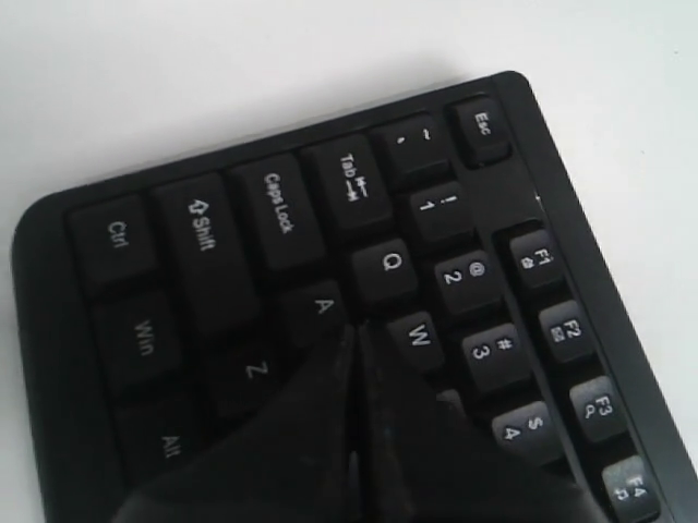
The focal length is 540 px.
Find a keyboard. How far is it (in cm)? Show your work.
Position in the image: (180, 286)
Edge pixels: (25, 371), (617, 294)
Size in pixels = sqrt((617 - 25)^2 + (371 - 294)^2) = 597 px
Physical size: about 14.2 cm
Distance = focal length * physical size / size in pixels = 540 * 14.2 / 597 = 12.8 cm
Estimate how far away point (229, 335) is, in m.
0.122
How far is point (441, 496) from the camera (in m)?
0.053
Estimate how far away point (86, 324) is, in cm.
12.2
